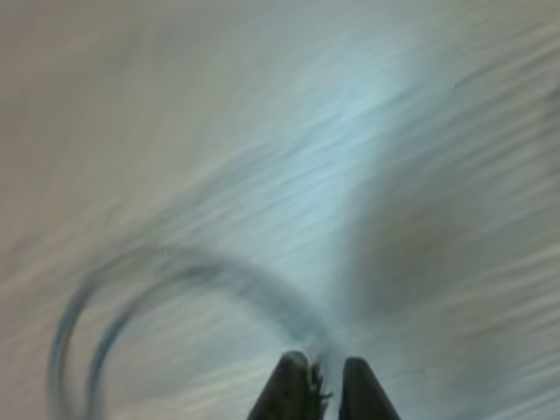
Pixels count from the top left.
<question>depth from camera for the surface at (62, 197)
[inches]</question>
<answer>14.6 inches</answer>
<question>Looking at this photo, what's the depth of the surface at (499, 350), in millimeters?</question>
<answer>330 millimeters</answer>
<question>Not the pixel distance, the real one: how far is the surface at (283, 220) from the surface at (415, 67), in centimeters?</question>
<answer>12.1 centimeters</answer>
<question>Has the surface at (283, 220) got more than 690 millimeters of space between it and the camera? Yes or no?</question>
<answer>no</answer>
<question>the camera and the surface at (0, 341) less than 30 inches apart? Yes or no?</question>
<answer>yes</answer>
